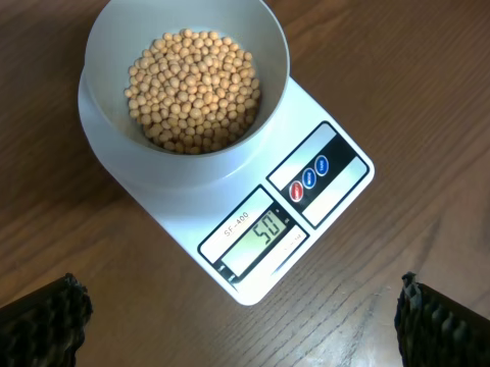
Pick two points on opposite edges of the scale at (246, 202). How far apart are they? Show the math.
Physical size ≈ 14.3 cm
Edges: (135, 199), (287, 51)
Size in pixels = √((287 − 135)² + (199 − 51)²) = 212 px
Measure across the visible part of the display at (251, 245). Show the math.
Physical size ≈ 5.0 cm
Edges: (229, 267), (278, 219)
Size in pixels = √((278 − 229)² + (267 − 219)²) = 69 px
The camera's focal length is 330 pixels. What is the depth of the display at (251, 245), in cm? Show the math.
Depth = focal length × physical size / size in pixels = 330 × 5.0 / 69 = 23.9 cm
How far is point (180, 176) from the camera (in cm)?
20.1
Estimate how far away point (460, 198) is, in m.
0.282
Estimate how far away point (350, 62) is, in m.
0.294
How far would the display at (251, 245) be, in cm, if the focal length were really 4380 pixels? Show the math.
Depth = focal length × physical size / size in pixels = 4380 × 5.0 / 69 = 317.4 cm
